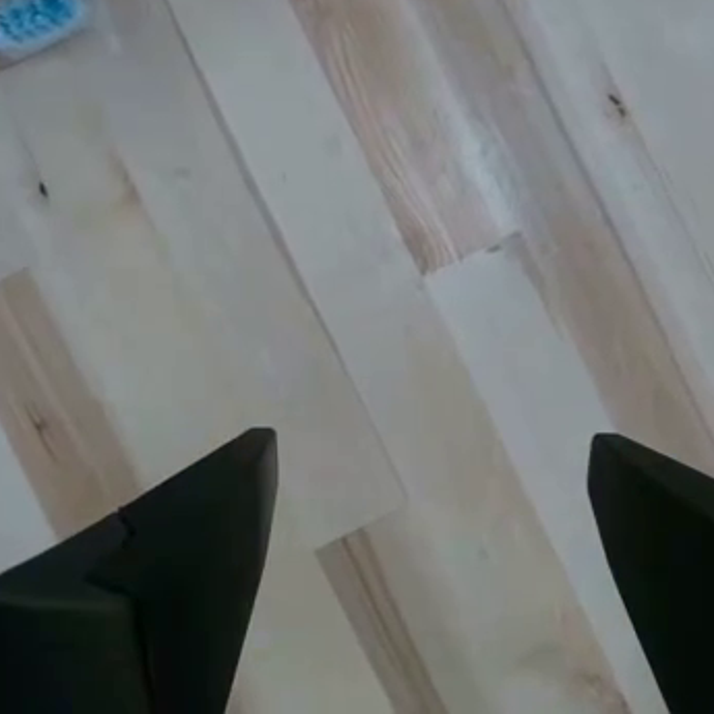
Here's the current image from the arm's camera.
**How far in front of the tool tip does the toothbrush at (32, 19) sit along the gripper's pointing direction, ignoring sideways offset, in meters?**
0.188 meters

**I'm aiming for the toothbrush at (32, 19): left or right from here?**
Left

